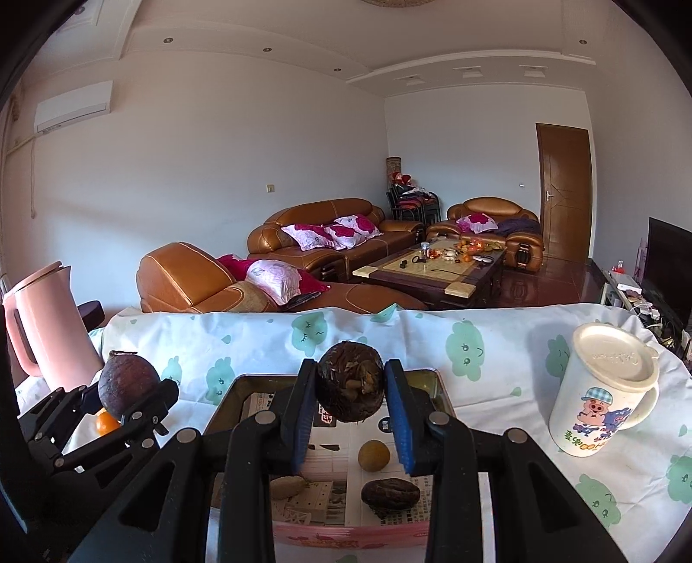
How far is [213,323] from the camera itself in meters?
0.33

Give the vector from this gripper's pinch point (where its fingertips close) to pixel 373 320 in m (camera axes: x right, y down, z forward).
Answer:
(0.028, -0.010, 0.188)

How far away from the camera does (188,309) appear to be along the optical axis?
1017 mm

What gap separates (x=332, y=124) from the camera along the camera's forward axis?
315.0 centimetres

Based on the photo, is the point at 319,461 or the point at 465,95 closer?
the point at 319,461

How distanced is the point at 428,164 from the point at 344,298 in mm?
3551

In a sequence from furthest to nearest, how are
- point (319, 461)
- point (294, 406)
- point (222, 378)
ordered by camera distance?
point (222, 378) > point (319, 461) > point (294, 406)

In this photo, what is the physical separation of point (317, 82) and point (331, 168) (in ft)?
4.44

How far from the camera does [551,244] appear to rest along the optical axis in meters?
3.18

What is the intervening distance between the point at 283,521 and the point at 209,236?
8.467 ft

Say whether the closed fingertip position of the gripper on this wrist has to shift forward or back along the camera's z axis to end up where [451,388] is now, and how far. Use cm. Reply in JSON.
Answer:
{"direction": "forward", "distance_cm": 12.1}

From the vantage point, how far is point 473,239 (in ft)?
7.20

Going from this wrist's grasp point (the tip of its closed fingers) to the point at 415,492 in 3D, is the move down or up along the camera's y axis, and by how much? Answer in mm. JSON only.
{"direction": "down", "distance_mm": 93}

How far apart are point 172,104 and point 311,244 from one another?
202.9 cm

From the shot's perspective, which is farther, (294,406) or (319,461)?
(319,461)

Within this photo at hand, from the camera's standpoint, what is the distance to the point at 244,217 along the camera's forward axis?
98.69 inches

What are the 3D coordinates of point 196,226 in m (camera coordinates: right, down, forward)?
(-1.427, -0.668, 2.122)

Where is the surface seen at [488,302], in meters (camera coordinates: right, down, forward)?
(1.030, 0.034, 1.776)

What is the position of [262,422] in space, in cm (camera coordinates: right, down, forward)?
(-2.7, 3.9, 7.4)

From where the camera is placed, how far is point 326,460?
19.7 cm

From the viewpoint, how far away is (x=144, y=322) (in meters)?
0.34

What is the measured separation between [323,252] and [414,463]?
223.9cm

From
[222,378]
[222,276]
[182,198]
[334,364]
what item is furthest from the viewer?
[182,198]

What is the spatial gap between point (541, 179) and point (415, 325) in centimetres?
426.9

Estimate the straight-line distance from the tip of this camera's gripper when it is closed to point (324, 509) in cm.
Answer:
12.4

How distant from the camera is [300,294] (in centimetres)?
144.5

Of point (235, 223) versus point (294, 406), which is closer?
point (294, 406)
